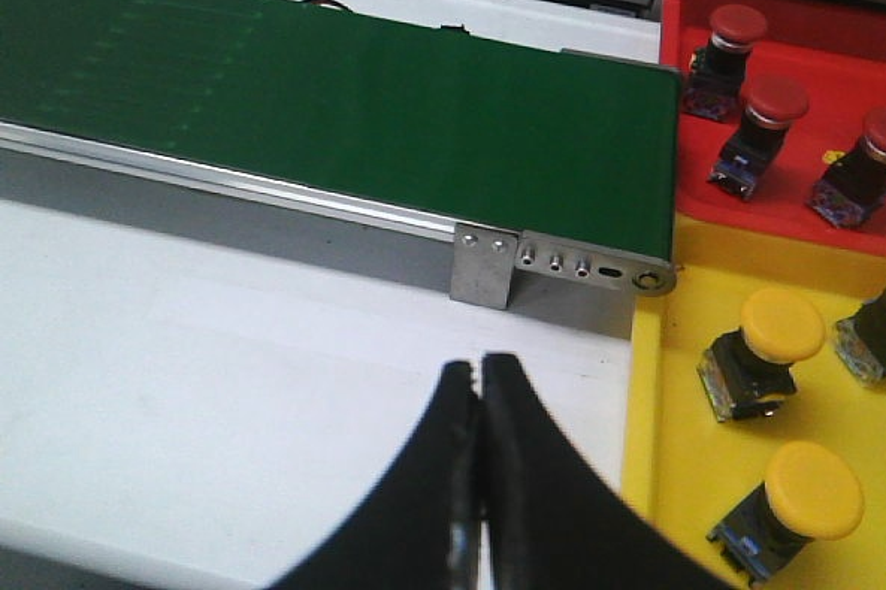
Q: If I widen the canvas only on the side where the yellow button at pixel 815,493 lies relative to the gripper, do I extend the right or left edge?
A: Right
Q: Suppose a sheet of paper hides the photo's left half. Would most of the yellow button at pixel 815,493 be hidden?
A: No
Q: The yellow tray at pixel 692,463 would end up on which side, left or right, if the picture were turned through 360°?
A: Right
